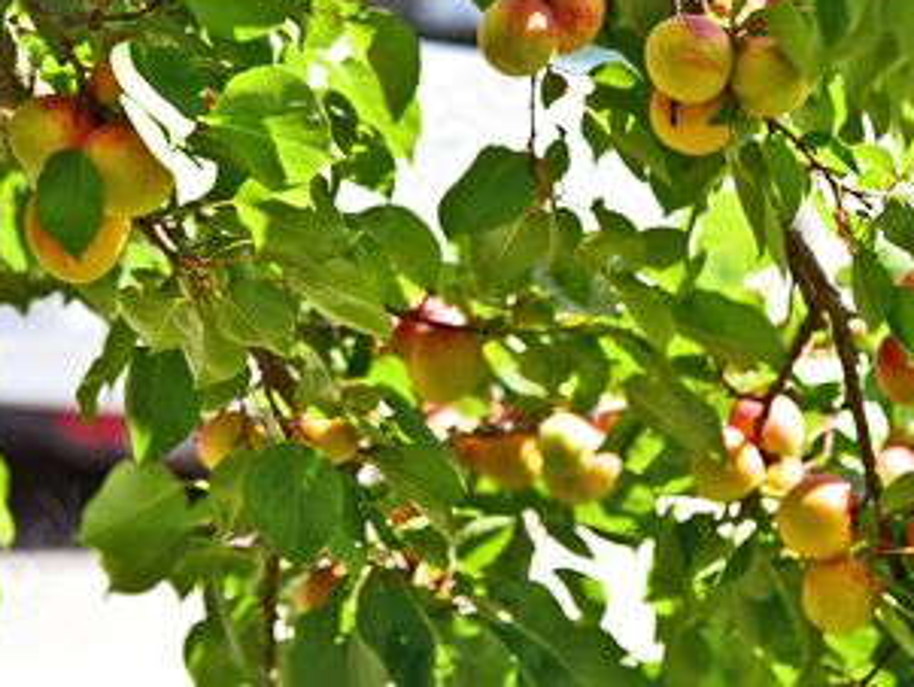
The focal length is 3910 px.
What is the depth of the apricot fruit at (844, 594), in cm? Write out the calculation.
Edge pixels: (844, 555), (843, 634)
Real size: about 4.0 cm
Size in the image = sqrt((844 - 843)^2 + (634 - 555)^2) = 79 px
Depth = focal length * real size / size in the image = 3910 * 4.0 / 79 = 198.0 cm
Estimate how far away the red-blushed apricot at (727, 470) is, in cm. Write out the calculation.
Edge pixels: (754, 443), (702, 499)
Real size: about 4.0 cm
Size in the image = sqrt((754 - 702)^2 + (499 - 443)^2) = 76 px
Depth = focal length * real size / size in the image = 3910 * 4.0 / 76 = 205.8 cm
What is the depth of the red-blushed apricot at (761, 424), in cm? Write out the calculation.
Edge pixels: (727, 423), (804, 423)
Real size: about 4.1 cm
Size in the image = 804 - 727 = 77 px
Depth = focal length * real size / size in the image = 3910 * 4.1 / 77 = 208.2 cm
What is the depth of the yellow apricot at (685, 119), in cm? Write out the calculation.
Edge pixels: (650, 125), (730, 125)
Real size: about 3.7 cm
Size in the image = 730 - 650 = 80 px
Depth = focal length * real size / size in the image = 3910 * 3.7 / 80 = 180.8 cm
